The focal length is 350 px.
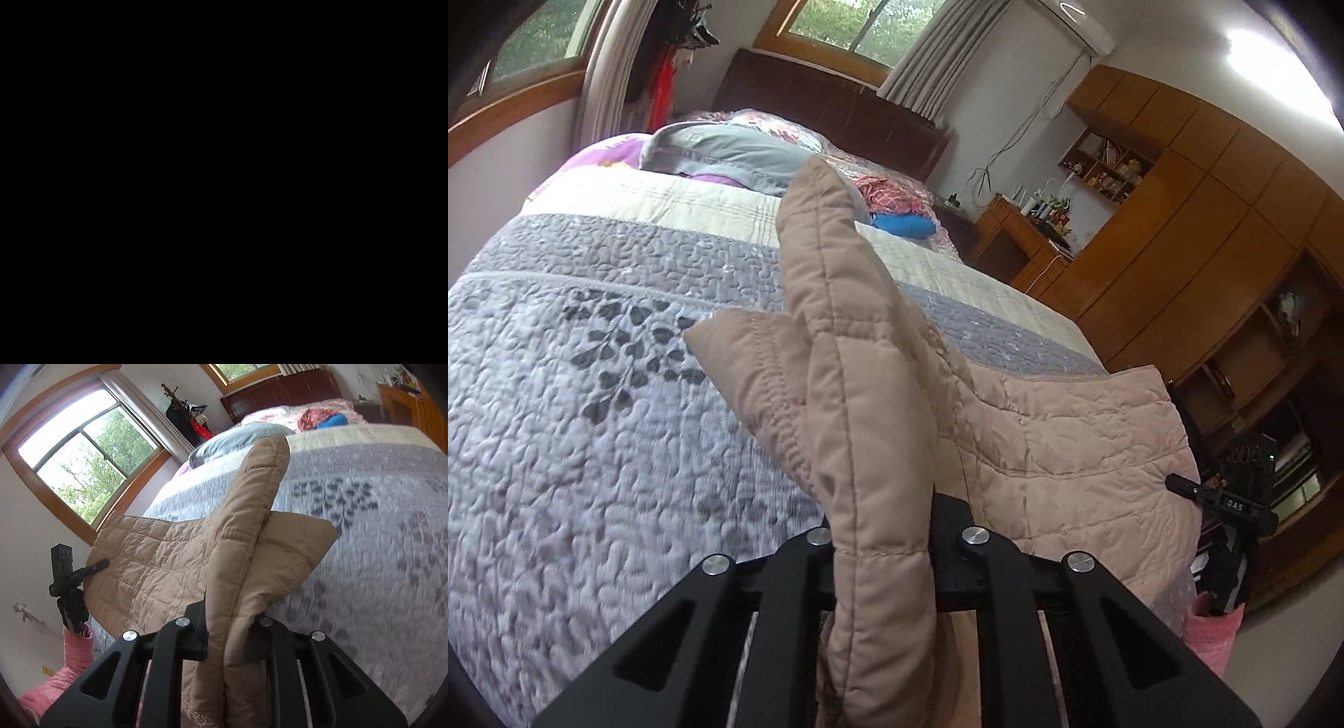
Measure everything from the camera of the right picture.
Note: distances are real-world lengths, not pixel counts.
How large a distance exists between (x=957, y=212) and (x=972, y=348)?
8.222ft

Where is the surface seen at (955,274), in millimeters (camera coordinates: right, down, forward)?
(136, -241, 741)

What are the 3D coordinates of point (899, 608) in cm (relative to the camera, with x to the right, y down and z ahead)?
(0.1, 5.3, 6.7)

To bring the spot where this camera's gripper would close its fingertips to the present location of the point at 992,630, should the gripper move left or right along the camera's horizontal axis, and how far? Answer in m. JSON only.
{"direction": "right", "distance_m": 0.020}

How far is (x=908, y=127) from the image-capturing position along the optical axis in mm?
2112

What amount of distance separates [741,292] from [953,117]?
9.159ft

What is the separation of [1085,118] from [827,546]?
3.566 meters

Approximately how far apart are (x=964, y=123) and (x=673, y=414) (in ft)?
9.906

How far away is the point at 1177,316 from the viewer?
4.511 ft

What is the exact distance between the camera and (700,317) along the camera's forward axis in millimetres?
328

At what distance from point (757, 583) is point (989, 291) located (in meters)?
0.797

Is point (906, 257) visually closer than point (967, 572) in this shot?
No

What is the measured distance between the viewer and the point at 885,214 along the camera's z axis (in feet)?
5.008

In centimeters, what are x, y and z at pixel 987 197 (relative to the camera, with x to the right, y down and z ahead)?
(87.1, -172.5, 280.3)

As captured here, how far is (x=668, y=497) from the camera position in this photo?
21.2 cm

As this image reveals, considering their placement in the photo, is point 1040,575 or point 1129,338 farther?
point 1129,338

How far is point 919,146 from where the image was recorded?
7.406 feet

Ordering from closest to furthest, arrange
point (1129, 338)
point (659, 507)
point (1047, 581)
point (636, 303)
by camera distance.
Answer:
point (1047, 581) < point (659, 507) < point (636, 303) < point (1129, 338)

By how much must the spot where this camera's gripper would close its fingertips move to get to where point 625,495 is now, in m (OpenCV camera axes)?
(-0.207, 0.053, 0.062)

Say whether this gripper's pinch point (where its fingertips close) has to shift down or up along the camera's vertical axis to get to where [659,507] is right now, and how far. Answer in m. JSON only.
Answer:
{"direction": "down", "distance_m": 0.062}

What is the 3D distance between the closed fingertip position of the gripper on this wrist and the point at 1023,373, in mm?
526

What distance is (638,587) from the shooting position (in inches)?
6.23

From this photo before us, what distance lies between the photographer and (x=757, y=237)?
1.544 ft

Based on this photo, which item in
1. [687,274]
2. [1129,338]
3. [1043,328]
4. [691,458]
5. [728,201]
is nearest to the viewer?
[691,458]

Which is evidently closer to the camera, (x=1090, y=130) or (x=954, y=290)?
(x=954, y=290)

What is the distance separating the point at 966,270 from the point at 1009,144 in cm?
259.5

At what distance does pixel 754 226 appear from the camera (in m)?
0.485
